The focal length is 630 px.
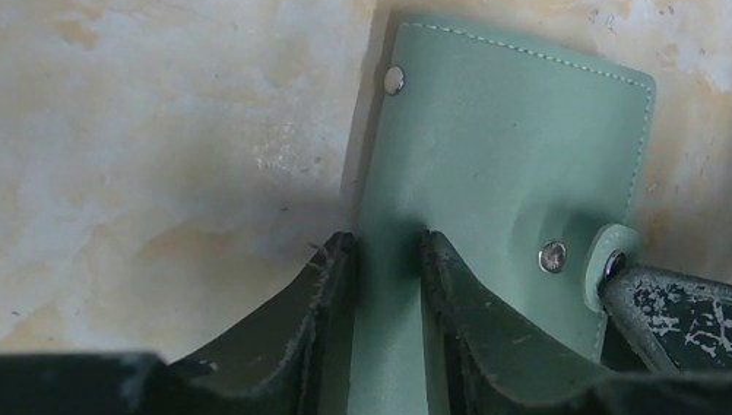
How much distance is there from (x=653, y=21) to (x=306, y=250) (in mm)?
131

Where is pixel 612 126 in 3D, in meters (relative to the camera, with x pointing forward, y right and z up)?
(0.161, 0.064, 0.021)

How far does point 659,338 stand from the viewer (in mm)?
142

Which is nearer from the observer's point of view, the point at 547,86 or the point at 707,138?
the point at 547,86

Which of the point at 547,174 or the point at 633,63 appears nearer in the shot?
the point at 547,174

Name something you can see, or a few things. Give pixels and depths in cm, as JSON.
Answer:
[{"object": "card holder", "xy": [515, 129], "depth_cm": 15.2}]

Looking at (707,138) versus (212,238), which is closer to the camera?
(212,238)

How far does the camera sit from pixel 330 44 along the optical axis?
0.466ft

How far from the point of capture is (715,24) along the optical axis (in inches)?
8.09

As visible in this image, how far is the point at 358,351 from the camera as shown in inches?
5.94

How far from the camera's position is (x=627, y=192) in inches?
6.69

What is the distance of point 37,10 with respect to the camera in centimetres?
11.4

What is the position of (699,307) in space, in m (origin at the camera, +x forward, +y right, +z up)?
(0.143, 0.076, -0.023)

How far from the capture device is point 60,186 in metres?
0.122

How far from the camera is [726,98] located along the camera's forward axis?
216mm

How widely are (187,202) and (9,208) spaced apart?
3.3 cm

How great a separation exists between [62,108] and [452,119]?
82 millimetres

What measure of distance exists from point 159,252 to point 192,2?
0.171 ft
